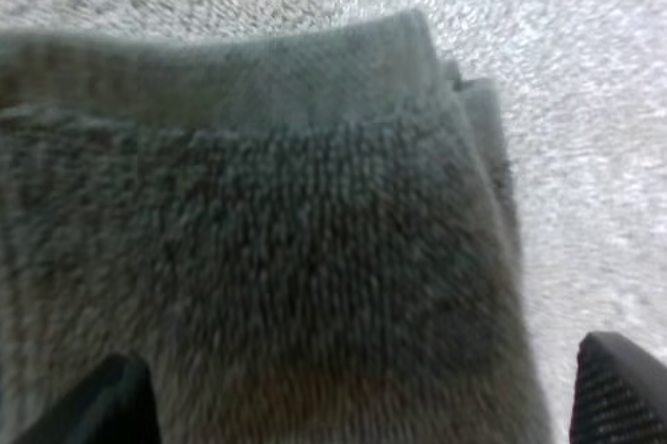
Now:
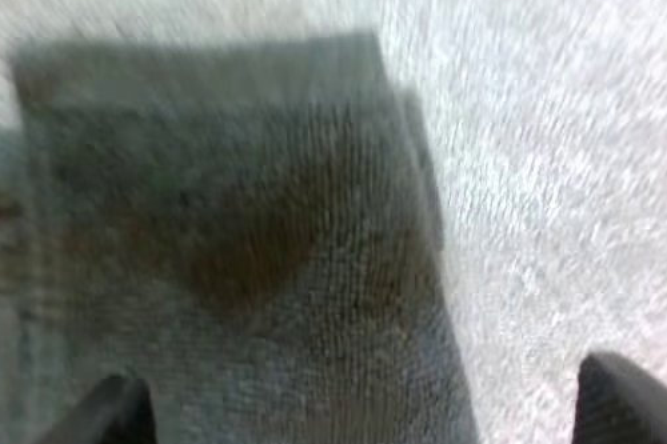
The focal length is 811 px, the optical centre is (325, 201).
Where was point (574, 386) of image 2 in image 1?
out of view
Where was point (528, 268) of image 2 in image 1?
[628, 294]
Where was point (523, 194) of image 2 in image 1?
[625, 203]
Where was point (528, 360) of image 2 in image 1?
hidden
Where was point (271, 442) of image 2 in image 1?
out of view
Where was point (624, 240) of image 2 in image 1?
out of view
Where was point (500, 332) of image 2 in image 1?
hidden
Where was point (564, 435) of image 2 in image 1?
out of view
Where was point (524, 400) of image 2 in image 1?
out of view
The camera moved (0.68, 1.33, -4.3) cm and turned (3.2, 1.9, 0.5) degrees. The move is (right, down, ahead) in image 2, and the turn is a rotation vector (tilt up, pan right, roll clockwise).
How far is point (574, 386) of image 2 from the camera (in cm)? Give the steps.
Match in image 1: out of view, so can't triangulate
Depth by eye ≈ 24.7 cm
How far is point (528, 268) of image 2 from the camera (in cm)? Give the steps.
Match in image 1: (628, 294)
Lens distortion: small
With the camera's turn undone = (628, 294) rotated by (-3.2, -1.9, -0.5) degrees = (601, 336)
Disparity in x = 601 − 528 = 73 px
Pixels from centre = 601 − 325 = 276 px
Depth = (focal length × move right − pixels from centre × move ahead) / disparity = (811 × 0.68 − 276 × (-4.3)) / 73 = (551.48 − (-1186.8)) / 73 = 1738.28 / 73 = 23.8 cm
